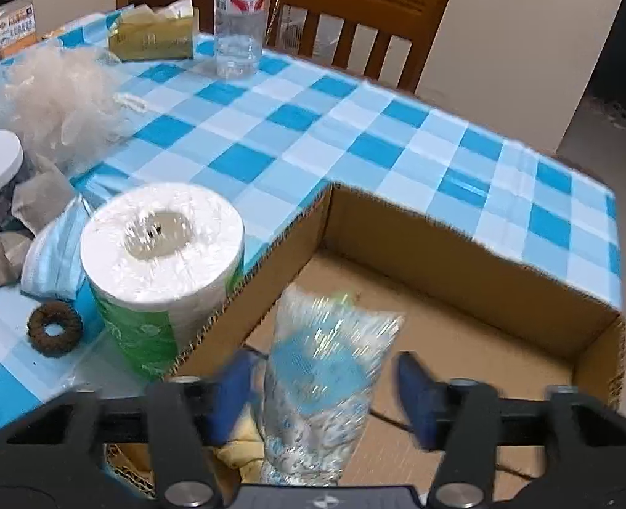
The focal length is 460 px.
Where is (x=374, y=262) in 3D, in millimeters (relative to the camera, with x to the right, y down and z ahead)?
(49, 6, 365)

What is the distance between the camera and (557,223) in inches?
18.50

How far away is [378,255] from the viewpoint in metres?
0.36

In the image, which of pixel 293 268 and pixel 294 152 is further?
pixel 294 152

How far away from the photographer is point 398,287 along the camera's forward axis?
36.4cm

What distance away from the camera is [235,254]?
25.6 cm

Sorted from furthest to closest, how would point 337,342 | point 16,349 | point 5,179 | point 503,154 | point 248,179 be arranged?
point 503,154 > point 248,179 > point 5,179 > point 16,349 > point 337,342

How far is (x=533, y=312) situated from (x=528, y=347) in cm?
3.5

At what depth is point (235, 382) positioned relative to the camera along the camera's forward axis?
0.12 metres

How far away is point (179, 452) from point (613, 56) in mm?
3908

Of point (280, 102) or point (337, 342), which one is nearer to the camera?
point (337, 342)

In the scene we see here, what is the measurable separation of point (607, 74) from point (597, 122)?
0.82m

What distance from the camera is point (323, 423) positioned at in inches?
5.47

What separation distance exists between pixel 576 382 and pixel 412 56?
74.0 centimetres

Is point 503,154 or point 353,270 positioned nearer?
point 353,270

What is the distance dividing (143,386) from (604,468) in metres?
0.29

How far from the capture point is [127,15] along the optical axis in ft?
1.94

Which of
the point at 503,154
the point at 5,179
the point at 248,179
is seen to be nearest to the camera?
the point at 5,179

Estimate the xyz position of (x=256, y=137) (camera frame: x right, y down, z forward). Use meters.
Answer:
(-0.065, -0.132, 0.505)

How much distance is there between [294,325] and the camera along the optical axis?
0.491 feet

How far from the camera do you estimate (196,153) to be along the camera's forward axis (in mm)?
473

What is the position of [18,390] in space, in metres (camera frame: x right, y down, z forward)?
(-0.213, 0.098, 0.271)

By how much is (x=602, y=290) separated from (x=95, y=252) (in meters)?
0.46
